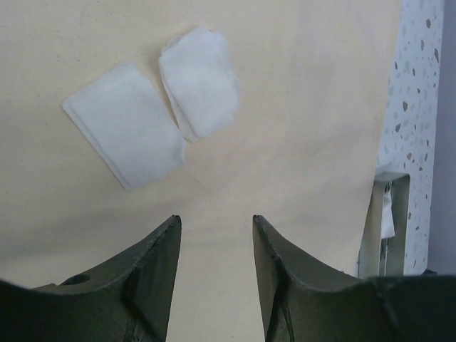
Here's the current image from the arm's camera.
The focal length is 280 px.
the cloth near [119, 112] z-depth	0.170m
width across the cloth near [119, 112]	0.051m
